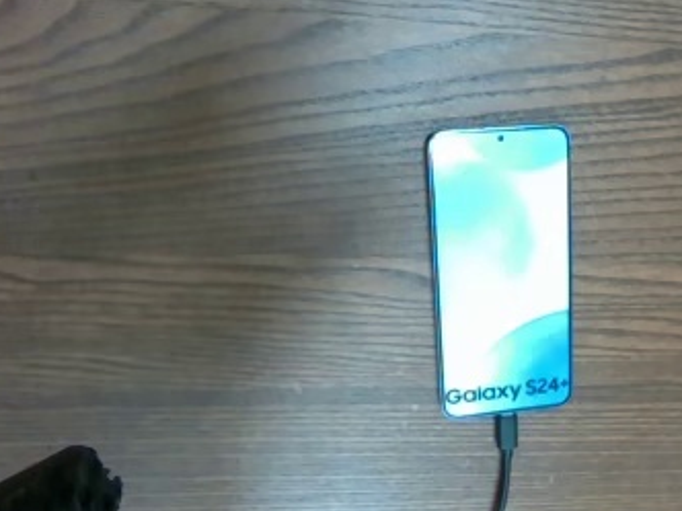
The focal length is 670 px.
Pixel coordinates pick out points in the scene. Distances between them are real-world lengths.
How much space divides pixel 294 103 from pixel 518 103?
0.375 ft

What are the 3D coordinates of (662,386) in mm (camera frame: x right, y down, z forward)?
(192, 79, 377)

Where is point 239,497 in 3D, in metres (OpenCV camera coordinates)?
(-0.054, 0.133, 0.379)

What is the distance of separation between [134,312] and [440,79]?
19.5 cm

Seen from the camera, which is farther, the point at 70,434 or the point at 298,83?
the point at 70,434

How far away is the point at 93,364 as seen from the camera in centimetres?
36.0

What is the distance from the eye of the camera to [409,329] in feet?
1.19

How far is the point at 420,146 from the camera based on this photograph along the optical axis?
0.34 meters

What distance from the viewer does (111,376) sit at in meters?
0.36

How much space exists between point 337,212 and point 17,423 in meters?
0.20

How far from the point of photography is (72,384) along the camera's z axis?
36.1cm

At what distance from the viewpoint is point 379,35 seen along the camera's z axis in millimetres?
329

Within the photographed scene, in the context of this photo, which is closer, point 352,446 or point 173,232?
point 173,232

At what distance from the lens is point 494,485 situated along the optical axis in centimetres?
38.5

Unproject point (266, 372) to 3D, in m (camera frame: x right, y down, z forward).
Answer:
(-0.038, 0.062, 0.364)

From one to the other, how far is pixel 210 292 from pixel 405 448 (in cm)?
13.9

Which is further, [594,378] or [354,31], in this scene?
[594,378]

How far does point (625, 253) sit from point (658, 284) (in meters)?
0.03

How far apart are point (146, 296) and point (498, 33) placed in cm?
22.2

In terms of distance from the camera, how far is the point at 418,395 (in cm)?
37.1

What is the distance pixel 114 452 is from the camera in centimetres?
37.0
